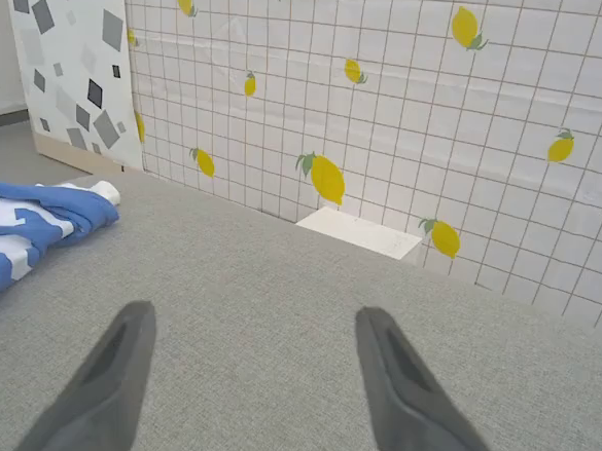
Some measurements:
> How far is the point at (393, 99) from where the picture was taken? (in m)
0.841 m
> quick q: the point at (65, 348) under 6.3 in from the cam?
nope
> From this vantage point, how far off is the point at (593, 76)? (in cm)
69.0 cm
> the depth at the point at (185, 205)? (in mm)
493 mm
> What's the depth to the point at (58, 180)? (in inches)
52.9 in
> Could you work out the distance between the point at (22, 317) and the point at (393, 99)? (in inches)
26.5 in
